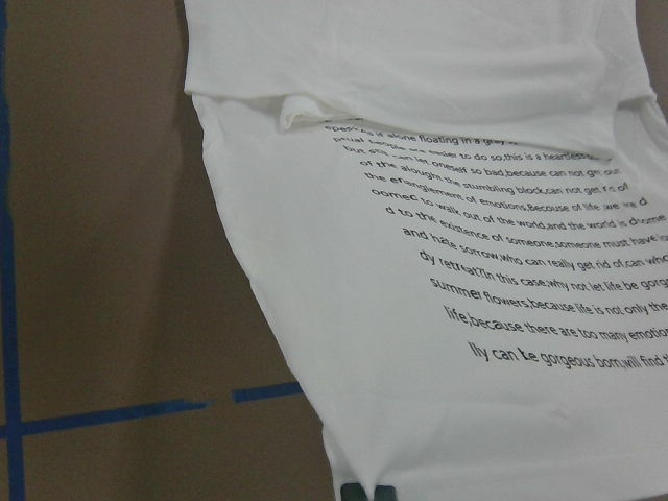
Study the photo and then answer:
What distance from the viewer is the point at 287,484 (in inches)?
14.69

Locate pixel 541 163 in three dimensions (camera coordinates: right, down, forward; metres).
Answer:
(0.185, -0.081, 0.434)

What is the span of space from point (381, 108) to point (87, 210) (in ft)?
0.82

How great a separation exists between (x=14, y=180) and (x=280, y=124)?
0.20 m

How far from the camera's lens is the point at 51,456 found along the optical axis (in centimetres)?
34.1

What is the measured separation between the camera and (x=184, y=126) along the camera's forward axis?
0.39 m

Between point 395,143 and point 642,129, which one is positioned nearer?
point 395,143

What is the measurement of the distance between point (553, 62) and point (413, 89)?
155 millimetres

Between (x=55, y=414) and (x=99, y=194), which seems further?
(x=99, y=194)

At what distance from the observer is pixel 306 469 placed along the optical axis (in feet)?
1.24

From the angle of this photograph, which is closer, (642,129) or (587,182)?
(587,182)

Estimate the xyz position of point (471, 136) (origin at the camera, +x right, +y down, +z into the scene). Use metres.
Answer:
(0.119, -0.102, 0.423)

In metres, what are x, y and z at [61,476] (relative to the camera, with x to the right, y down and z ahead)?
(-0.193, 0.157, 0.340)

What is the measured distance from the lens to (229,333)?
1.245ft

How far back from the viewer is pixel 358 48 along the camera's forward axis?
42.7cm

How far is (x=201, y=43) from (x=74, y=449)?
328 millimetres

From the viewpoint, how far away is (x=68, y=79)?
0.38 m

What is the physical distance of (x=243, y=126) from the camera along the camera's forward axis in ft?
1.26

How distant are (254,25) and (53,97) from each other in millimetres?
172

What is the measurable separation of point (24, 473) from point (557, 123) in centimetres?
51.8

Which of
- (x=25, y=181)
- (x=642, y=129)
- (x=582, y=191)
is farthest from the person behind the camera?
(x=642, y=129)

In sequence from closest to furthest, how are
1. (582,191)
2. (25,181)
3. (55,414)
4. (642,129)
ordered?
(55,414) → (25,181) → (582,191) → (642,129)

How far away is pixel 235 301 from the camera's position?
1.257ft
